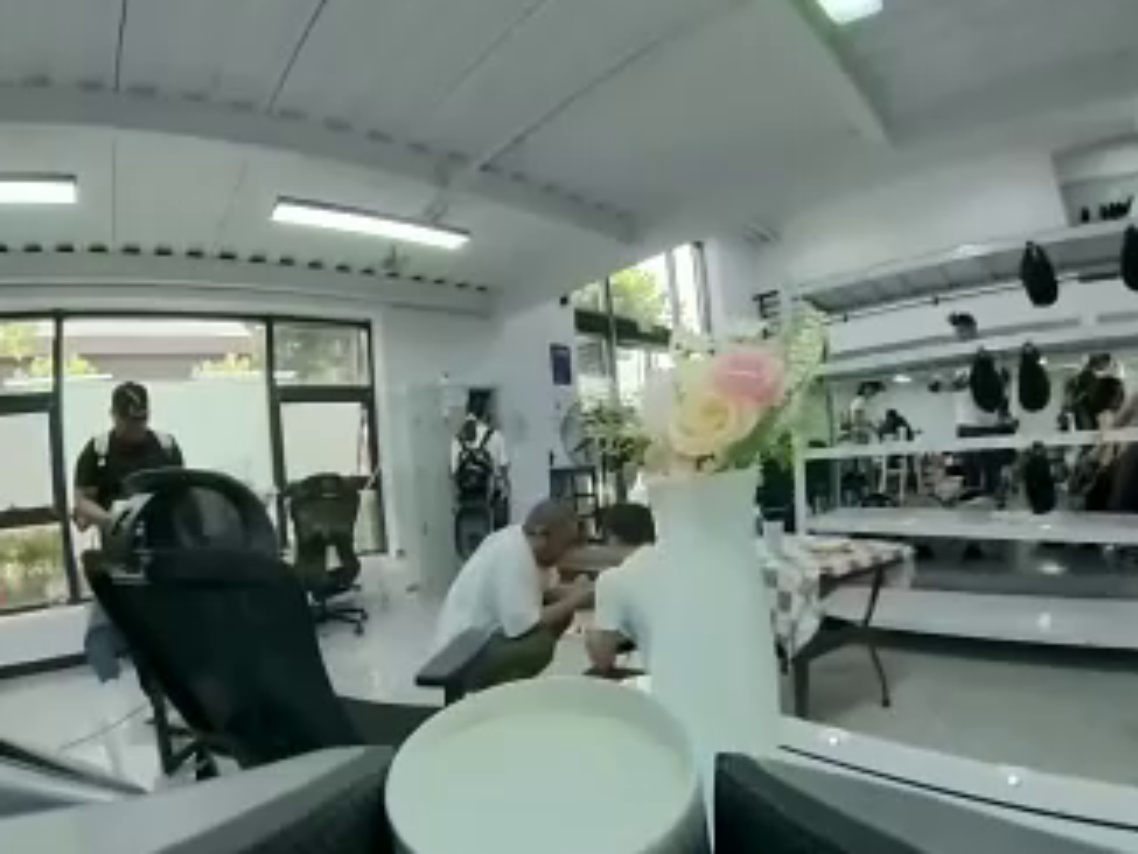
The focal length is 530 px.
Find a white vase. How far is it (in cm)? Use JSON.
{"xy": [712, 663], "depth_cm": 32.9}
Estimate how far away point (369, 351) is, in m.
4.734
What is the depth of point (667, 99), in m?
2.331
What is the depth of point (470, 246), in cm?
405.1
